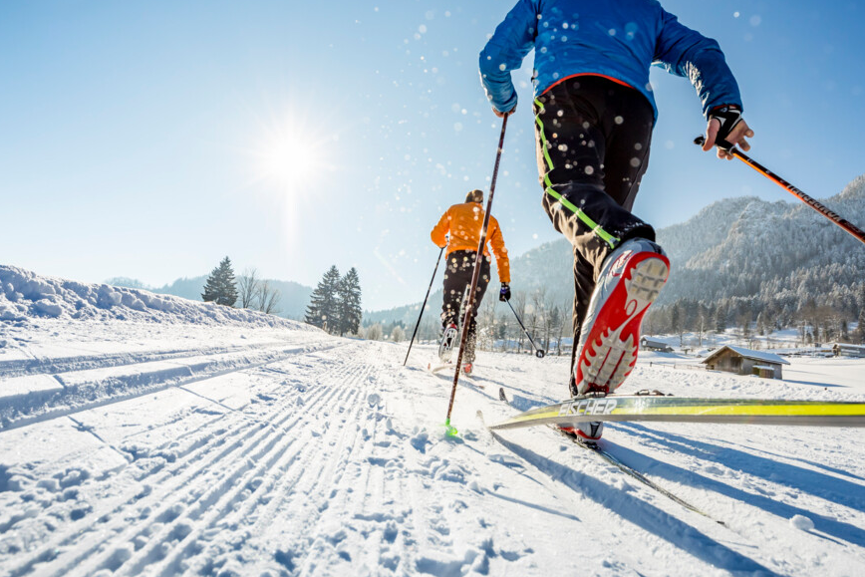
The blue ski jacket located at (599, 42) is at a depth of 1.7 metres.
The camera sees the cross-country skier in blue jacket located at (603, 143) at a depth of 1.7 metres.
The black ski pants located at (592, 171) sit 1.6 metres from the camera.
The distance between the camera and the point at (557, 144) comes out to 1.7 metres.
